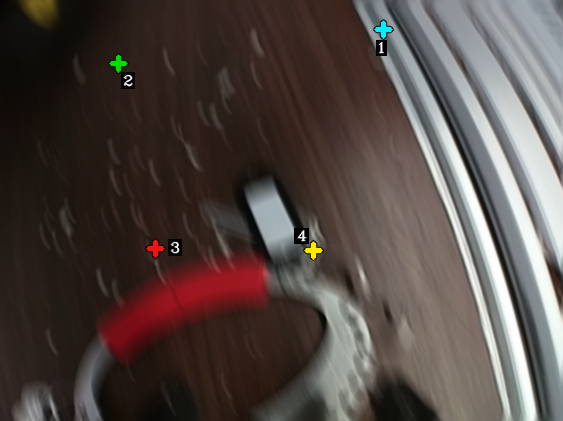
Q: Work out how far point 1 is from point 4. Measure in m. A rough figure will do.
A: 0.14
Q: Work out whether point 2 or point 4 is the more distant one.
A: point 2
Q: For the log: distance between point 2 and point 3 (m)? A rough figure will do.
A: 0.12
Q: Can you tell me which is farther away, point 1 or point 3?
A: point 1
